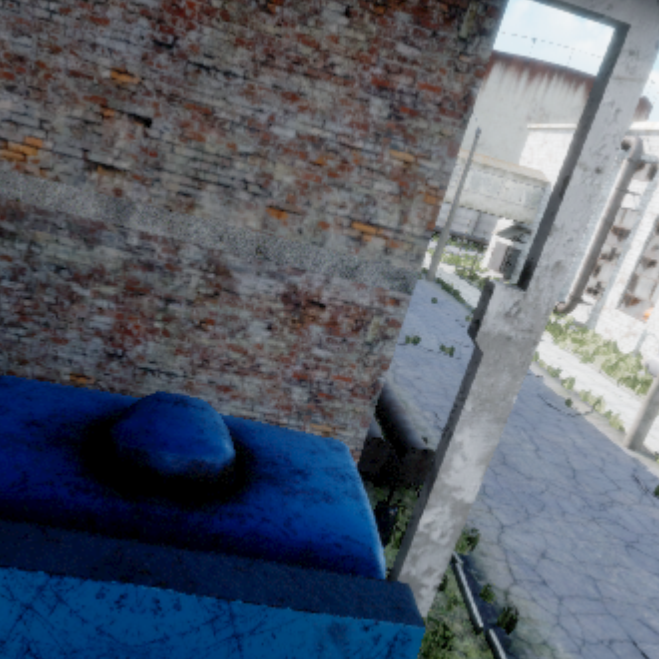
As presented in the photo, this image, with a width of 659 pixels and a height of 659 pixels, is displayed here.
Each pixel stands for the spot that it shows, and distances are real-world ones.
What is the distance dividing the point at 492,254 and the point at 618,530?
131 ft

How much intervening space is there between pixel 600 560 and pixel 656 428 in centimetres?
1155

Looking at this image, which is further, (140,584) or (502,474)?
(502,474)

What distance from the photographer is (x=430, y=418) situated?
55.8ft

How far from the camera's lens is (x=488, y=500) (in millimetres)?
13243

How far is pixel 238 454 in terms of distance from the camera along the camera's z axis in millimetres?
4293

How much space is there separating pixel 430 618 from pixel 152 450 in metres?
6.10

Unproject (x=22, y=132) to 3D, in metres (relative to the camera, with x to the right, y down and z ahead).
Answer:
(-3.31, -2.08, 6.95)

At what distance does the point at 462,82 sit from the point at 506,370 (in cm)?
325

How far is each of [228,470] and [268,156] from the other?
4.52 metres

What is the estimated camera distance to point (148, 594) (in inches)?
110

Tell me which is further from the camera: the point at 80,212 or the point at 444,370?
the point at 444,370

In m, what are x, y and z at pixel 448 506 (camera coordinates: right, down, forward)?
(1.52, 2.31, 8.15)

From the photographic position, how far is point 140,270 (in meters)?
7.53

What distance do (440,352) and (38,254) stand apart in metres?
18.1

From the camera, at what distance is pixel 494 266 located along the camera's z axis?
5161cm

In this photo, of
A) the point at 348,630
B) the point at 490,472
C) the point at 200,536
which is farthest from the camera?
the point at 490,472

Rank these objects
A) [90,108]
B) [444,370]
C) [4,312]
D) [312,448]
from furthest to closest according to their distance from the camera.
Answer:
[444,370] > [4,312] > [90,108] > [312,448]

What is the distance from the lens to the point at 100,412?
434 cm

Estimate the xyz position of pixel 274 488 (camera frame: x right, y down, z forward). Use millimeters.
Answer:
(-359, 1027, 3981)

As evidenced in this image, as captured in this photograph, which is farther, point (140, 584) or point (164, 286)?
point (164, 286)

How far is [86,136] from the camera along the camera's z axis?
23.1 ft

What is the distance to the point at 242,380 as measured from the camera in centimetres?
809
